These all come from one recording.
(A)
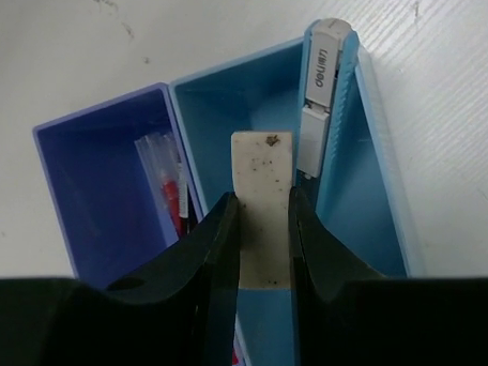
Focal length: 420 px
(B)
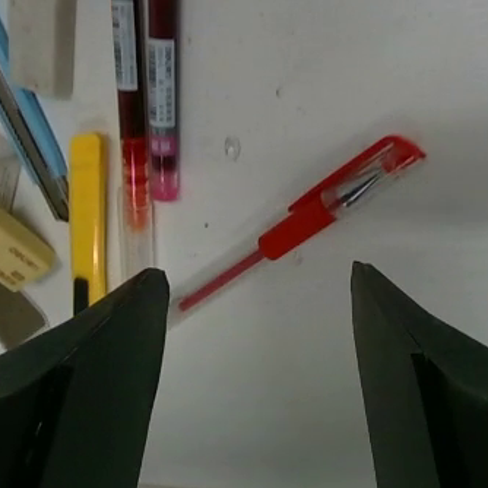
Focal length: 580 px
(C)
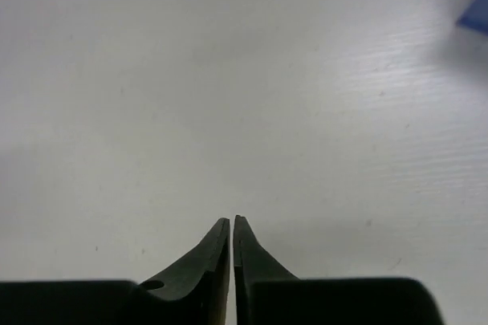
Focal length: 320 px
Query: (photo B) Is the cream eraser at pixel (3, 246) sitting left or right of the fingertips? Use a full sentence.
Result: Measured against the claw, the cream eraser at pixel (3, 246) lies left.
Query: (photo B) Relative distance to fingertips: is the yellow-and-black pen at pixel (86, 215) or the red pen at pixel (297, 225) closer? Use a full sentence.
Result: Between the yellow-and-black pen at pixel (86, 215) and the red pen at pixel (297, 225), the closer to the fingers is the red pen.
